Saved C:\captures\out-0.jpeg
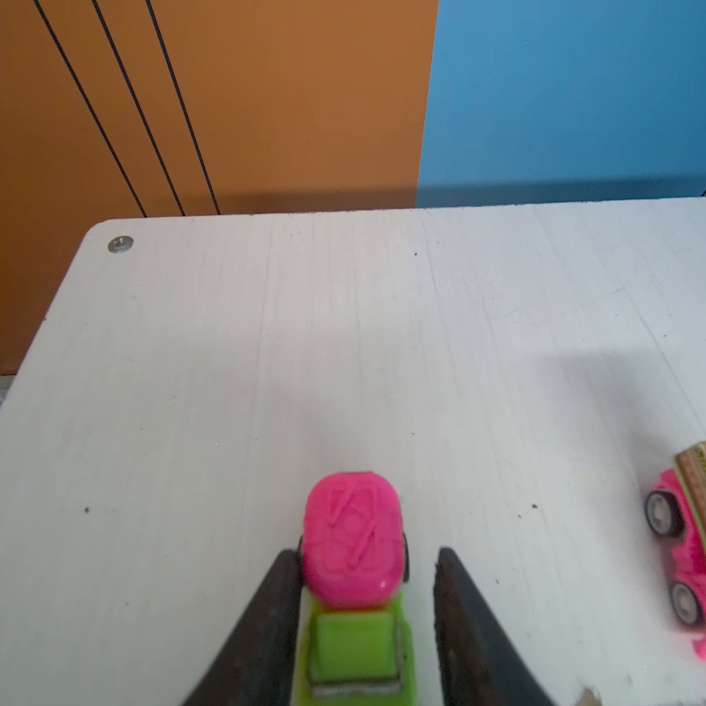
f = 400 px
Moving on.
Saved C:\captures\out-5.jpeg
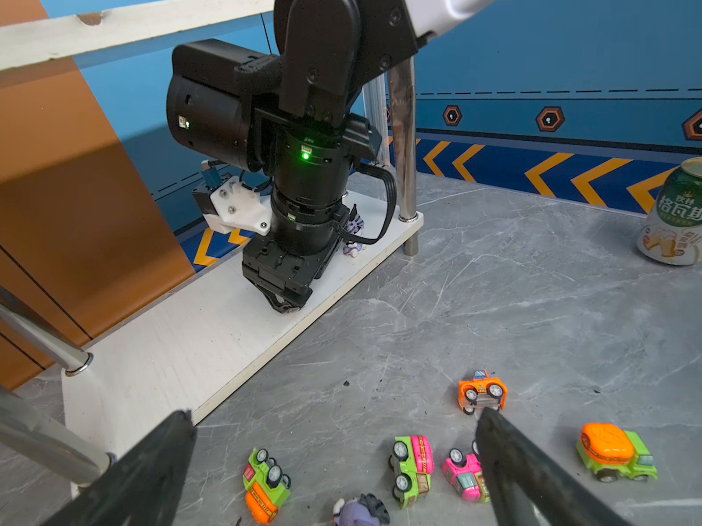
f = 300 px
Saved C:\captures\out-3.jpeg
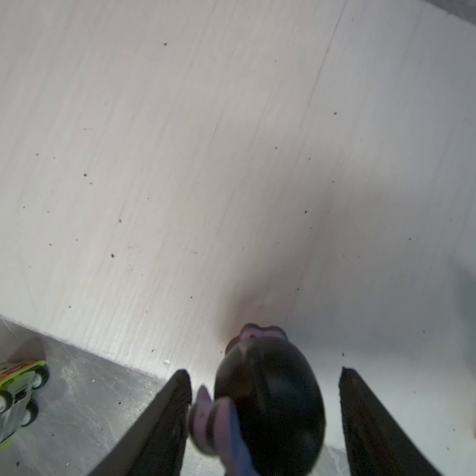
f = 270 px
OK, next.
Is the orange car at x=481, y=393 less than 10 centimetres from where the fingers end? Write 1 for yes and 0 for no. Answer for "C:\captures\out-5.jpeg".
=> 0
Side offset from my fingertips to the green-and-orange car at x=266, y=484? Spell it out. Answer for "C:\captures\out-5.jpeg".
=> left six centimetres
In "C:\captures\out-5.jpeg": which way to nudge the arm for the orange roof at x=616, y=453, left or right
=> right
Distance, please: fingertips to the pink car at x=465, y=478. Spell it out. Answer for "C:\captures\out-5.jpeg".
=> twenty-two centimetres
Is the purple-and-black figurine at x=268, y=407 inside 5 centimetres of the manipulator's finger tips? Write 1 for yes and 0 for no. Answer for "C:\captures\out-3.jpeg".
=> 1
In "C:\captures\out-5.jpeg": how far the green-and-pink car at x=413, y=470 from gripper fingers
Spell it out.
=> twenty-one centimetres
